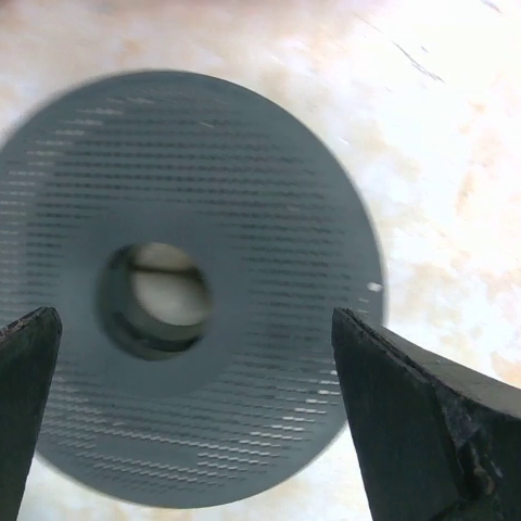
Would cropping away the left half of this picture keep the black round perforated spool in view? no
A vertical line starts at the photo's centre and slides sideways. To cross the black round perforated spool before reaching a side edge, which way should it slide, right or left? left
